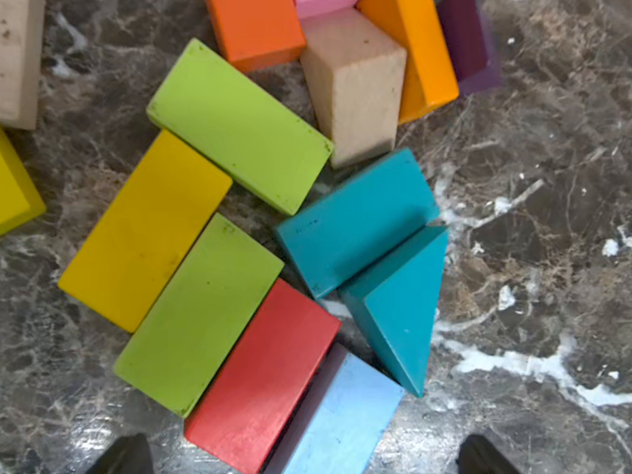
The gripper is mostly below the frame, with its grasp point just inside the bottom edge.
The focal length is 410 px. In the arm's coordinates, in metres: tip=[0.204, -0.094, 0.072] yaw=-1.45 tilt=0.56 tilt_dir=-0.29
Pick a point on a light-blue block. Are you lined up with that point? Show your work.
Light-blue block: pixel (330, 448)
Spot straight below the gripper: (265, 384)
Offset right in the picture ≈ 0.025 m
Offset up in the picture ≈ -0.023 m
Picture right, in the arm's axes = (cos(yaw), sin(yaw)) = (cos(-1.45), sin(-1.45)) = (0.121, -0.993)
Picture up, in the arm's axes = (-sin(yaw), cos(yaw)) = (0.993, 0.121)
Move = offset right × picture right + offset up × picture up = 0.025 × (0.121, -0.993) + (-0.023) × (0.993, 0.121) = (-0.020, -0.028) m
Target = tip + move = (0.204, -0.094) + (-0.020, -0.028) = (0.184, -0.122) m
Length of the move = √((-0.020)² + (-0.028)²) = 0.034 m
Lined up (within 0.02 m)? 0.034 ≥ 0.02, so no
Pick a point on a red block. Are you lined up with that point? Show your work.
Red block: pixel (265, 380)
Spot straight below the gripper: (265, 384)
Offset right in the picture ≈ 0.000 m
Offset up in the picture ≈ 0.002 m
Picture right, in the arm's axes = (cos(yaw), sin(yaw)) = (cos(-1.45), sin(-1.45)) = (0.121, -0.993)
Picture up, in the arm's axes = (-sin(yaw), cos(yaw)) = (0.993, 0.121)
Move = offset right × picture right + offset up × picture up = 0.000 × (0.121, -0.993) + 0.002 × (0.993, 0.121) = (0.002, 0.000) m
Target = tip + move = (0.204, -0.094) + (0.002, 0.000) = (0.206, -0.094) m
Length of the move = √(0.002² + 0.000²) = 0.002 m
Lined up (within 0.02 m)? 0.002 < 0.02, so yes
